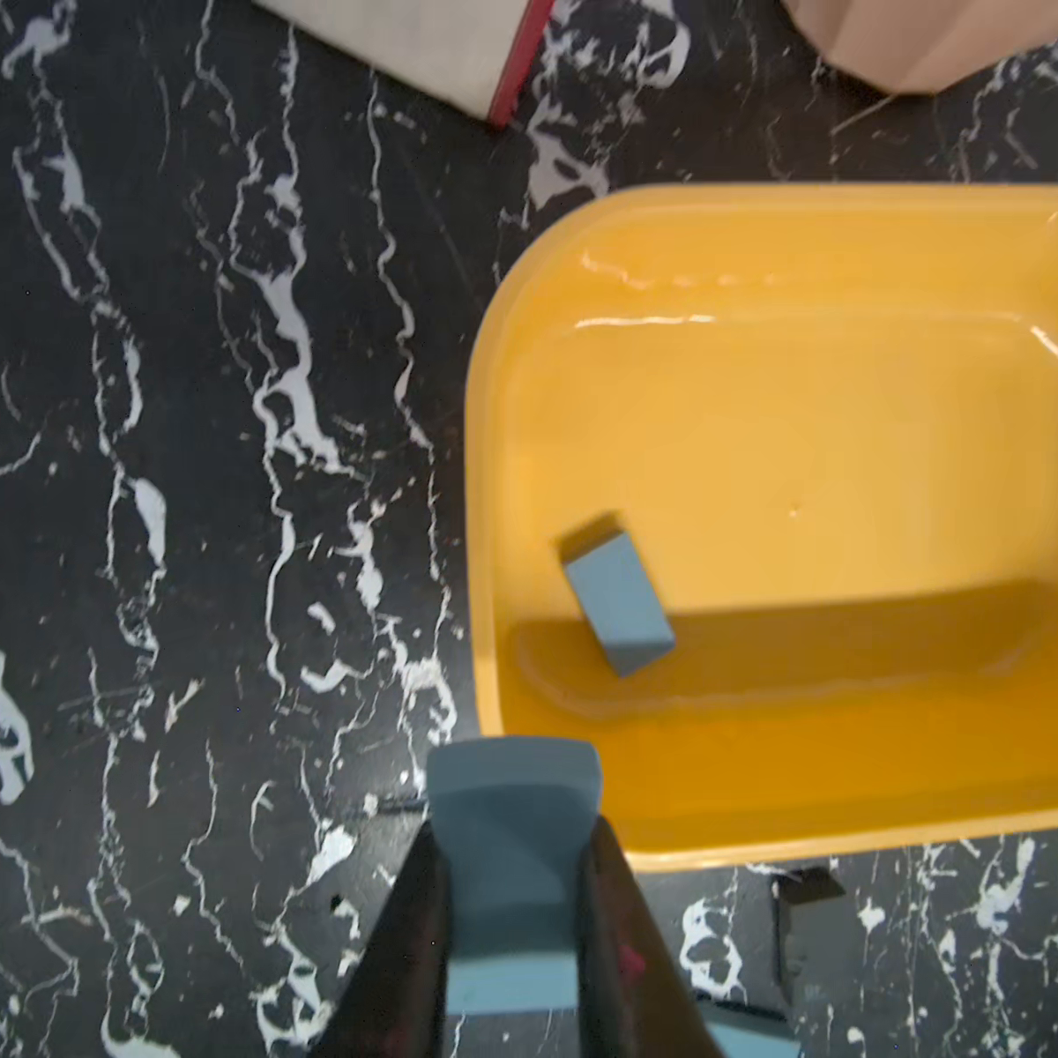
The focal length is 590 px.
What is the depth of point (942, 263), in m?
0.190
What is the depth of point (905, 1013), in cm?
25.1
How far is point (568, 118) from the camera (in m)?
0.198
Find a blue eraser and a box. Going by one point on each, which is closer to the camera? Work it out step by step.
Blue eraser: pixel (511, 787), depth ≈ 8.2 cm
Box: pixel (618, 595), depth ≈ 20.4 cm
Comparison: 8.2 < 20.4
Answer: blue eraser
